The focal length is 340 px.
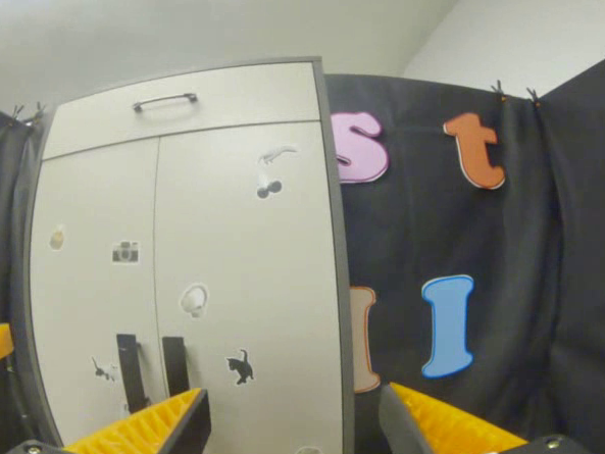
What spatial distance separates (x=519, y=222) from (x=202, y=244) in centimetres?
86.4

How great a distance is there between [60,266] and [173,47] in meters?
2.332

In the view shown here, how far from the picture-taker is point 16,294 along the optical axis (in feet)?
1.899

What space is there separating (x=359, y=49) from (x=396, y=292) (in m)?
2.686

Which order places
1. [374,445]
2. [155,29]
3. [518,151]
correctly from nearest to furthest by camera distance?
[374,445], [518,151], [155,29]

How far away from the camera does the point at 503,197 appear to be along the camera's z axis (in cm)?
84.5

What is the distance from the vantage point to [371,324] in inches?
29.77

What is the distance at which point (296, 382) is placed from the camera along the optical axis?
15.56 inches

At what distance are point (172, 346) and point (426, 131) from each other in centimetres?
92.6

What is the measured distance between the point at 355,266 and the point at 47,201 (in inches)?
27.20

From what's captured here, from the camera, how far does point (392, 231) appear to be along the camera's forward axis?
2.674 feet

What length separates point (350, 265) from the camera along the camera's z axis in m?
0.788

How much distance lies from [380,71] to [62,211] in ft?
10.645

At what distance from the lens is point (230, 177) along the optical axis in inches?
18.49

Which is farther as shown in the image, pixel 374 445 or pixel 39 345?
pixel 374 445

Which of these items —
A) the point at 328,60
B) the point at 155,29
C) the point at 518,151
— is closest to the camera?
the point at 518,151

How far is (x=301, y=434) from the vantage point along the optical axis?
0.375 meters

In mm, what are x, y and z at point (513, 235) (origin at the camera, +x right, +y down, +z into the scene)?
(611, 12, 806)

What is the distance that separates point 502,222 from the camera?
82.4cm

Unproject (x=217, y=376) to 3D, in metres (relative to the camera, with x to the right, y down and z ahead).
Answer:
(-0.113, 0.227, 0.386)

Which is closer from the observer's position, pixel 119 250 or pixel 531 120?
pixel 119 250

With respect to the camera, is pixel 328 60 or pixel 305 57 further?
pixel 328 60

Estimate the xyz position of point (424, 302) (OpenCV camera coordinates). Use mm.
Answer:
(315, 213, 774)
